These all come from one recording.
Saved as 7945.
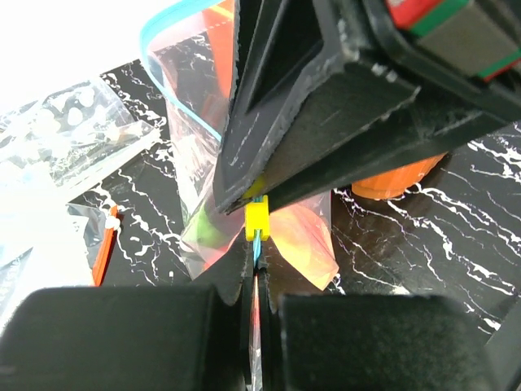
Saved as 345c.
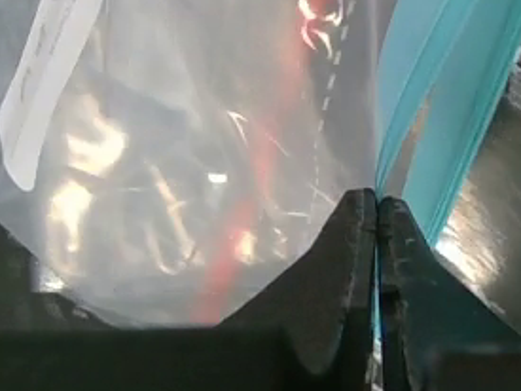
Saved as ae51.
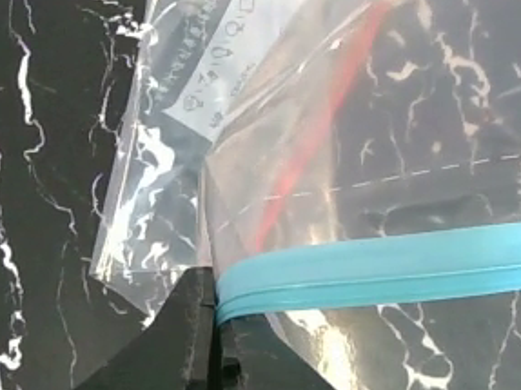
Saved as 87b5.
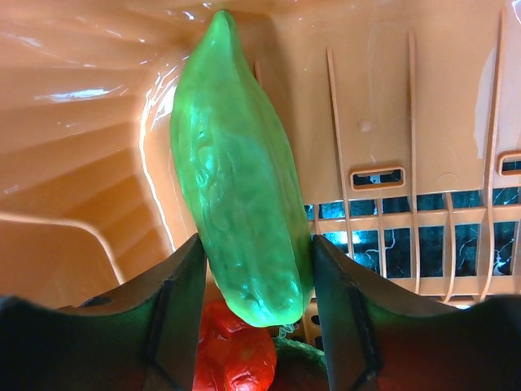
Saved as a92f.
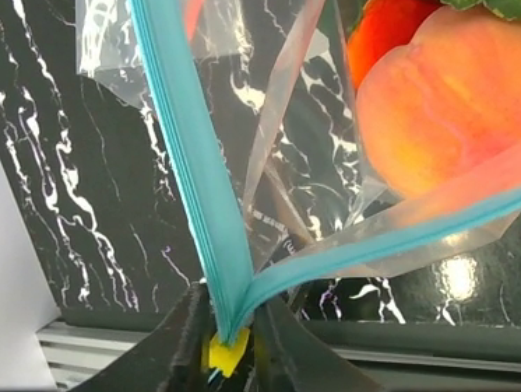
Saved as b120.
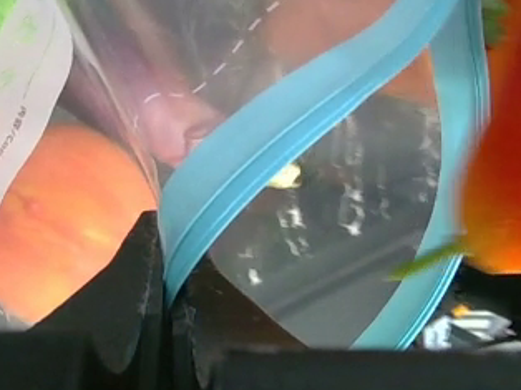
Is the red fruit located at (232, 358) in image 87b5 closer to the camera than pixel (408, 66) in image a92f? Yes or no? yes
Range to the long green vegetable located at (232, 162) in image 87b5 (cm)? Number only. 11.4
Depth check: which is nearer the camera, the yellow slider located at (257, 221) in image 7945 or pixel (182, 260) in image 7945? yellow slider located at (257, 221) in image 7945
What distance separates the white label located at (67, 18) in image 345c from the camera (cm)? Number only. 34.5
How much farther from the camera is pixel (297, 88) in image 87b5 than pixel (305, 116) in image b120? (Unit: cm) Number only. 3.4
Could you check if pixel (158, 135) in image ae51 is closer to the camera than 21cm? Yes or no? no
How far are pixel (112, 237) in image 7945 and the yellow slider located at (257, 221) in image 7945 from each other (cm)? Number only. 31.0
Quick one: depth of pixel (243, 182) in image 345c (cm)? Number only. 33.5
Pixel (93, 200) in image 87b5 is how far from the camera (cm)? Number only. 14.3
